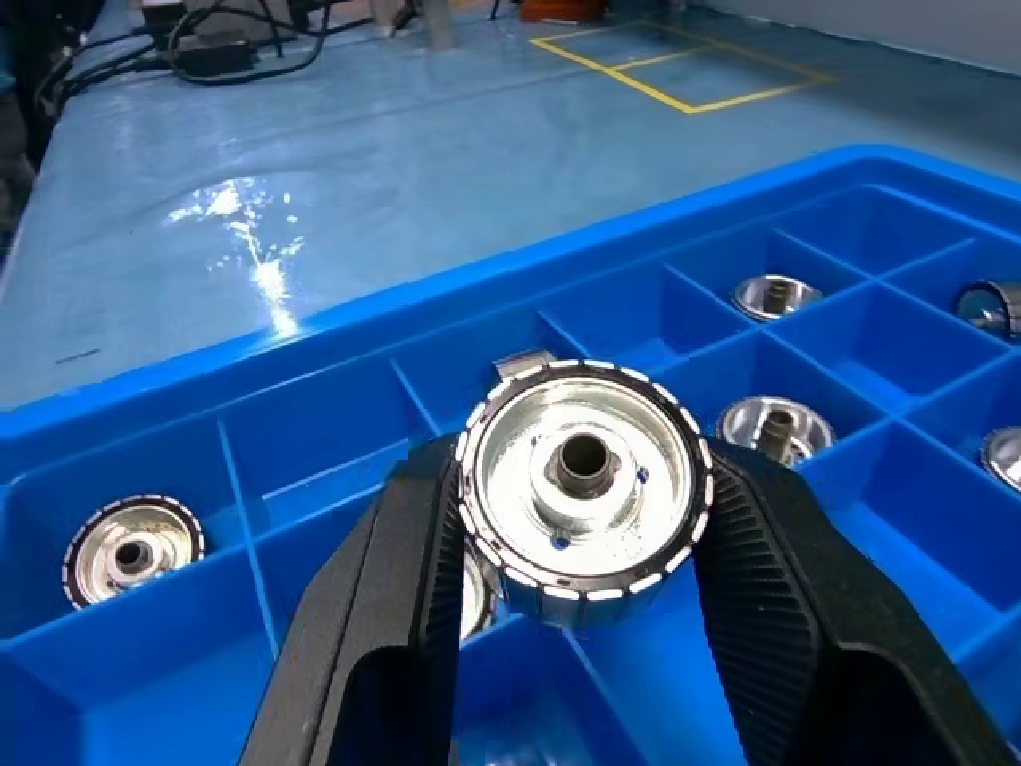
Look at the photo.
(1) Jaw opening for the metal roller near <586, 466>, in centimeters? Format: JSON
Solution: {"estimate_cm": 3.3}
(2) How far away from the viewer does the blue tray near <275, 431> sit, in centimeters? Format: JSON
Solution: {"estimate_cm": 18.5}
